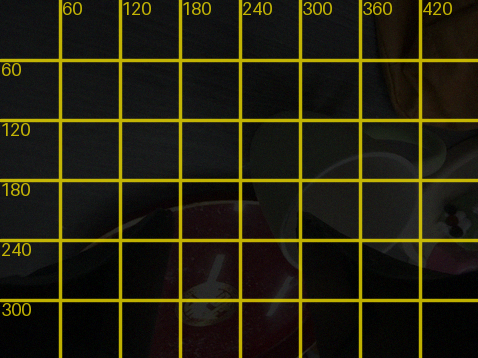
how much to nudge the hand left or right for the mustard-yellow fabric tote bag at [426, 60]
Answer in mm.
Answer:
right by 128
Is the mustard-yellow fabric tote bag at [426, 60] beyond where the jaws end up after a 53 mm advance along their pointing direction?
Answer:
yes
